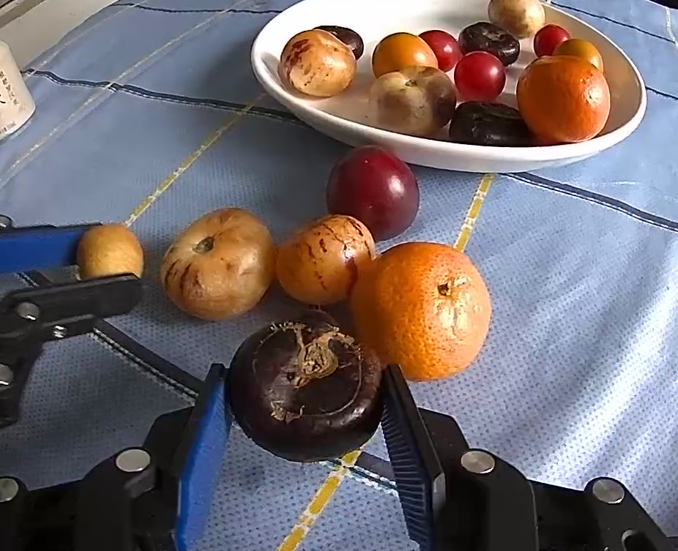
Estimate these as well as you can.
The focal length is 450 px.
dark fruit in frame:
True.
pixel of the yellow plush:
No yellow plush in this image.
